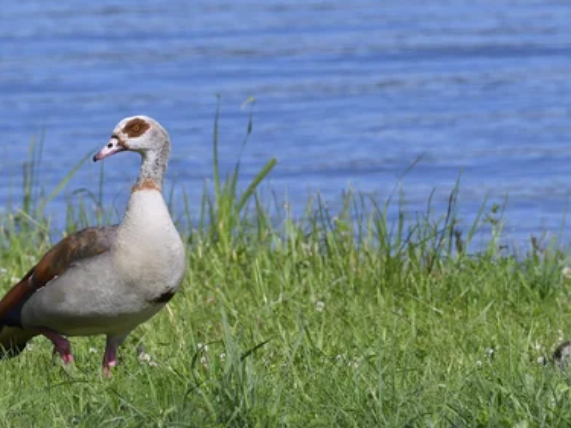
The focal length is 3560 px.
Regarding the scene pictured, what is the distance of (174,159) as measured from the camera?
34.8 metres

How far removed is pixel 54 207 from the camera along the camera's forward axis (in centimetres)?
3130

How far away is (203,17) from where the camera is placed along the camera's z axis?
163 ft

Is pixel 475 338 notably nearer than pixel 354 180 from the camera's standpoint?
Yes

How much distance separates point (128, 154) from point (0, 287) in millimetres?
15084

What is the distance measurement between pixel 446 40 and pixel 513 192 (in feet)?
45.3

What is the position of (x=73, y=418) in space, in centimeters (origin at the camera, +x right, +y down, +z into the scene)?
(-82, 79, 1381)

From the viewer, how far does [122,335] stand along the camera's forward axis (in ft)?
55.5

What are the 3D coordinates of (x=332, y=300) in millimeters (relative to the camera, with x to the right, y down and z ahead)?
(259, 476, 19545)

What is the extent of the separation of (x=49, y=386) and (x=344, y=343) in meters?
2.52

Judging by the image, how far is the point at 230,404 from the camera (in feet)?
44.5

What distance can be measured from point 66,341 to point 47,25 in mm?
32219

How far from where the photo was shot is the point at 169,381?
14.5 metres

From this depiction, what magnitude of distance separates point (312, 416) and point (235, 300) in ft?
18.9

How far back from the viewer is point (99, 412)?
13.7 metres

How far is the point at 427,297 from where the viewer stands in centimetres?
1956

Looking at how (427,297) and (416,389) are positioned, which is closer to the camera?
(416,389)

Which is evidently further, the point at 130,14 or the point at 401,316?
the point at 130,14

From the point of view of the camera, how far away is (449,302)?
773 inches

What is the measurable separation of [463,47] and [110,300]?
92.4 ft

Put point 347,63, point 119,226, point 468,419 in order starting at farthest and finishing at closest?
point 347,63, point 119,226, point 468,419

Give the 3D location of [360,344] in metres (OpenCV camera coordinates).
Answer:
(0.35, 0.61, 16.64)

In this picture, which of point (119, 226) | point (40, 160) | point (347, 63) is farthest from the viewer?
point (347, 63)
